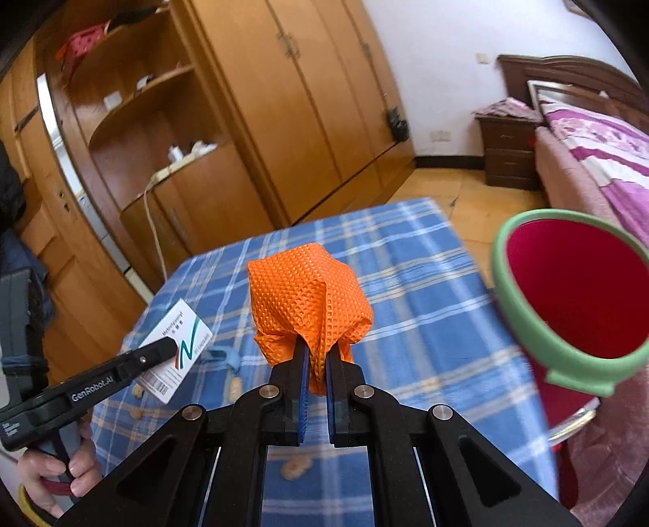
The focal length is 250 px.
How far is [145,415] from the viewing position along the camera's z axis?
0.23 metres

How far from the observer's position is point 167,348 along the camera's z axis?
0.559ft

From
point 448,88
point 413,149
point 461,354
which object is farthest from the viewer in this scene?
point 413,149

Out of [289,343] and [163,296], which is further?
[163,296]

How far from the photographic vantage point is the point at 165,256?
0.86 metres

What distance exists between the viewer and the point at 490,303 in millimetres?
203

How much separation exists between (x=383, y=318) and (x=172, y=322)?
0.654 feet

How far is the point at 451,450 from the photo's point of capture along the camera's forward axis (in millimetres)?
48

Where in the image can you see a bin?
(568, 292)

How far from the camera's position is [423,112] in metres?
1.61

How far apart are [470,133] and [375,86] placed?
34.11 inches

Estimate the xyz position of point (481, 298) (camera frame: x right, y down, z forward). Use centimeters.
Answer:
(16.1, 2.1, 21.2)

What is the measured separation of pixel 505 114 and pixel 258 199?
163.1cm

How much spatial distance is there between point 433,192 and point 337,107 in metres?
0.92

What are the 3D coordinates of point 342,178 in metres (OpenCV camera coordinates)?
(0.116, -0.496, 1.191)

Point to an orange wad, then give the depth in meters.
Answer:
[308, 300], 0.117 meters

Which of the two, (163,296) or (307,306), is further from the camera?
(163,296)

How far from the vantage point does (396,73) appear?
146.5 centimetres

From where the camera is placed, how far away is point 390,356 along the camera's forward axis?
0.21 metres
